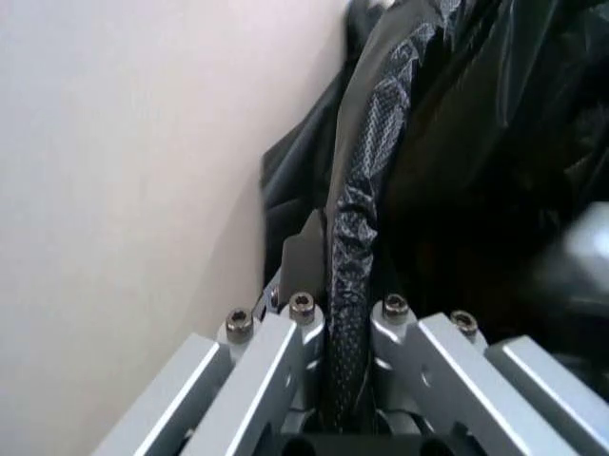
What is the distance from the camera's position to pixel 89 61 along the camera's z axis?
0.322 m

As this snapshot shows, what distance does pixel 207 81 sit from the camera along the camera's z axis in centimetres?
35.8

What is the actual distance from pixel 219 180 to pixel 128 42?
0.144 meters

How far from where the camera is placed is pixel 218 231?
0.394m

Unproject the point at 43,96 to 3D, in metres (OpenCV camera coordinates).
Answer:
(-0.269, -0.104, 0.317)

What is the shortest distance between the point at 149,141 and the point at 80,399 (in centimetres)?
25.9

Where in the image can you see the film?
(348, 286)

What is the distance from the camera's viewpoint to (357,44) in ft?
1.197

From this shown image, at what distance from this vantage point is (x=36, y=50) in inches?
12.13

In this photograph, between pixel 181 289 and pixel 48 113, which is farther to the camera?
pixel 181 289

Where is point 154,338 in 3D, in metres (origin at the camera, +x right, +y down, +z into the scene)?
(-0.191, 0.105, 0.396)

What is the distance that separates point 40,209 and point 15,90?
92 millimetres

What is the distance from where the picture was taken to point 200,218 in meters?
0.385

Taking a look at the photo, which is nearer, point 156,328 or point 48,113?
point 48,113

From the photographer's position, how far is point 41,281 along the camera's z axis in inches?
13.73

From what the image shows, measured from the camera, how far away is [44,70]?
0.313 m

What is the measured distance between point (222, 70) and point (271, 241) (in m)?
0.162
